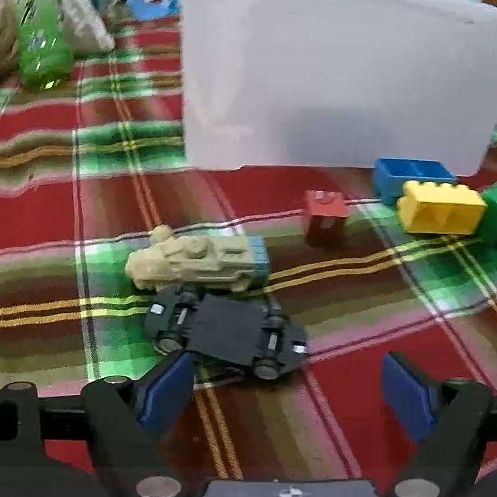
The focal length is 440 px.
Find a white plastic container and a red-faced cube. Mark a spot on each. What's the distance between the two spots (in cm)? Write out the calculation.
White plastic container: pixel (307, 64), depth ≈ 24.8 cm
Red-faced cube: pixel (327, 212), depth ≈ 22.2 cm
Gap in the image plane ≈ 9.6 cm
Depth gap = 24.8 - 22.2 = 2.6 cm
Distance = sqrt(gap in the image plane^2 + depth gap^2) = sqrt(9.6^2 + 2.6^2) = 9.9 cm
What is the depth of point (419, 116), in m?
0.289
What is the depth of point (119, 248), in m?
0.209
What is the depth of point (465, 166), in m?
0.329
